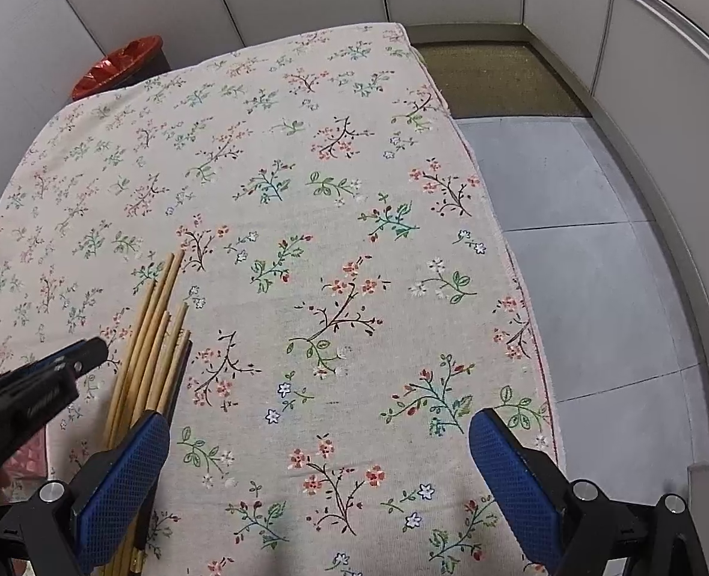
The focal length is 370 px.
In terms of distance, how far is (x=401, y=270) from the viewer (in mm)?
236

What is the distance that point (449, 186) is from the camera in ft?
0.853

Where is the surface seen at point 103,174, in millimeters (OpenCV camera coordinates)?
(-294, -143, 354)

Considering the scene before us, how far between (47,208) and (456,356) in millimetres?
504

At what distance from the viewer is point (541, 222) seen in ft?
1.948

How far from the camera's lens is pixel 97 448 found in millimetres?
211

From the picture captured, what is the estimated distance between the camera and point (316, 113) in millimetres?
323

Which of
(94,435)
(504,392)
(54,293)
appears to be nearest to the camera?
(504,392)

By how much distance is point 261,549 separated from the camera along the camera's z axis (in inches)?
6.62

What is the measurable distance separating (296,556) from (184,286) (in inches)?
8.10

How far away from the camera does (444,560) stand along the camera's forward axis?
0.499 ft

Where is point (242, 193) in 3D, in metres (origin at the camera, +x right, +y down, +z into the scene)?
(-0.092, -0.080, 0.293)

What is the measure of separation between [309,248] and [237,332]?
0.076 meters

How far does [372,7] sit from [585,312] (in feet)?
2.841

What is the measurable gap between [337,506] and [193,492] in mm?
92

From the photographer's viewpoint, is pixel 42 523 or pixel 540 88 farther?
pixel 540 88

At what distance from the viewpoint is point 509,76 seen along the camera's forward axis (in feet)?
2.589

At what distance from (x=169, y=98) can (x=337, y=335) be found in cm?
40.0

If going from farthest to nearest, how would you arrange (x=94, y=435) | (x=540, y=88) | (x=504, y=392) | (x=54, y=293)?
(x=540, y=88) > (x=54, y=293) > (x=94, y=435) > (x=504, y=392)

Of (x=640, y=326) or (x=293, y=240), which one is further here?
(x=640, y=326)

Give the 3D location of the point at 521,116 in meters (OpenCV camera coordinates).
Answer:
(0.384, -0.391, 0.718)

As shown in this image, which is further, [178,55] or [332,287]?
[178,55]

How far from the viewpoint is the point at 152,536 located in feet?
0.579
